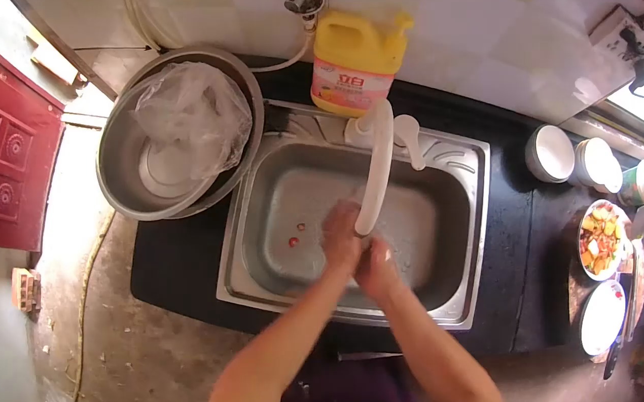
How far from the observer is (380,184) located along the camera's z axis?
32.9 centimetres

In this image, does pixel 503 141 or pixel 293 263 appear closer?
pixel 503 141

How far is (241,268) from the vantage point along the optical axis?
583mm

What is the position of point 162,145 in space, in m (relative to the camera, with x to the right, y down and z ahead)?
(-0.298, -0.097, 0.519)

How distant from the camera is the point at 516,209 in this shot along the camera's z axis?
601 millimetres

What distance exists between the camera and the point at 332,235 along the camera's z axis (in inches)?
20.14

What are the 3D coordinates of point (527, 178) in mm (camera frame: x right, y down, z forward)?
(474, -44, 605)

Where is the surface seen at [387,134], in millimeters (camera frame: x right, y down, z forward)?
(69, -70, 319)

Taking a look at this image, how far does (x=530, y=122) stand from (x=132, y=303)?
1580 millimetres

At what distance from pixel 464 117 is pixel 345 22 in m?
0.321

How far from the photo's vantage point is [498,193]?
0.608 m

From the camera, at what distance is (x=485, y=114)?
0.561 meters

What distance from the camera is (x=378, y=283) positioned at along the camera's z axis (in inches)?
17.84

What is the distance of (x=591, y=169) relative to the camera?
0.526 meters

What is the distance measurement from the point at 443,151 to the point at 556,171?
0.274m

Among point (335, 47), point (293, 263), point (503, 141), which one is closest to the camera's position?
point (335, 47)

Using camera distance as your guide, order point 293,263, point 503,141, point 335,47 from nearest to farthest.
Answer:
point 335,47, point 503,141, point 293,263

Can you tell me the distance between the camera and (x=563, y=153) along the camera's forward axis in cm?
54.6

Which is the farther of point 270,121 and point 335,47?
point 270,121

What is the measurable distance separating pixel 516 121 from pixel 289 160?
53.6 cm

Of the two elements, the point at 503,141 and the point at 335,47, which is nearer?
the point at 335,47

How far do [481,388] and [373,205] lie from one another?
278 millimetres

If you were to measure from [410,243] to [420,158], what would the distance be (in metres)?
0.310
